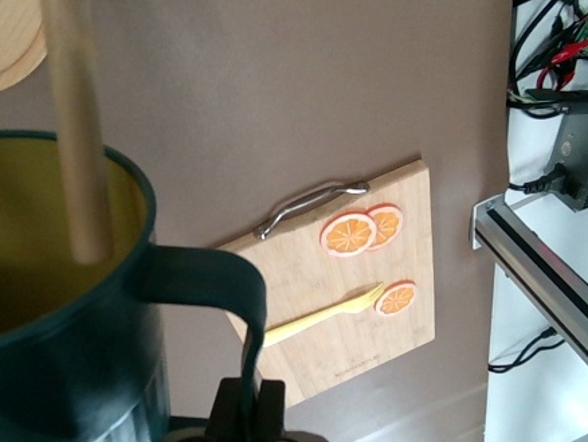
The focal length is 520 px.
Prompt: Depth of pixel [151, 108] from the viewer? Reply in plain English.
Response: Pixel [151, 108] lies at roughly 0.38 m from the camera.

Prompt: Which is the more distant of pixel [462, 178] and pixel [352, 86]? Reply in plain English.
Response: Of pixel [462, 178] and pixel [352, 86], the more distant from the viewpoint is pixel [462, 178].

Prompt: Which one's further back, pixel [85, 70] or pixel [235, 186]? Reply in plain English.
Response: Comparing pixel [85, 70] with pixel [235, 186], the object at greater depth is pixel [235, 186].

